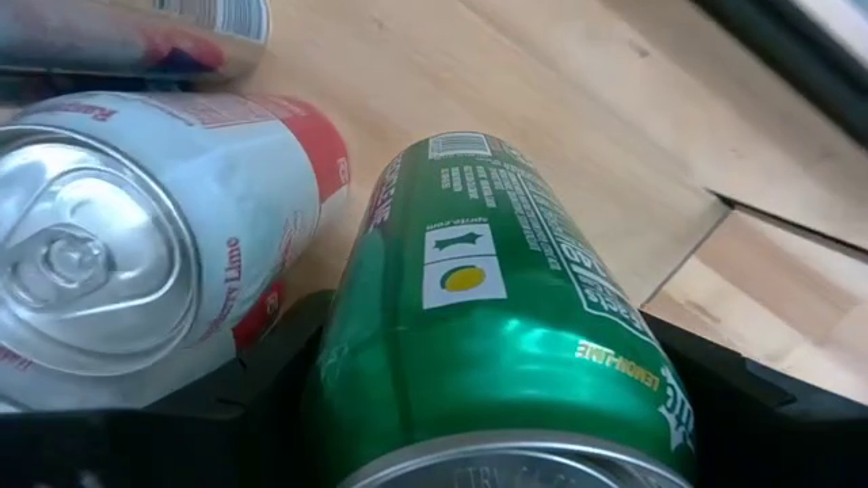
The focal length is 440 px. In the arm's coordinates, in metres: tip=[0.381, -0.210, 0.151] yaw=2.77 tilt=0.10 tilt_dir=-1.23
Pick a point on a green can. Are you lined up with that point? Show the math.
Green can: at (495, 384)
Where the gripper would land: (484, 318)
Error right in the image ≈ 0.000 m
Error up in the image ≈ 0.014 m, ignoring height (the point only appears below the landing spot because of the viewpoint)
Image right, in the arm's axes = (cos(yaw), sin(yaw)) = (cos(2.77), sin(2.77)) = (-0.932, 0.363)
Image up, in the arm's axes = (-sin(yaw), cos(yaw)) = (-0.363, -0.932)
Move = error right × image right + error up × image up = 0.000 × (-0.932, 0.363) + 0.014 × (-0.363, -0.932) = (-0.005, -0.013) m
Target = tip + move = (0.381, -0.210) + (-0.005, -0.013) = (0.376, -0.223) m
Distance to move = √((-0.005)² + (-0.013)²) = 0.014 m
Lined up (within 0.02 m)? 0.014 < 0.02, so yes
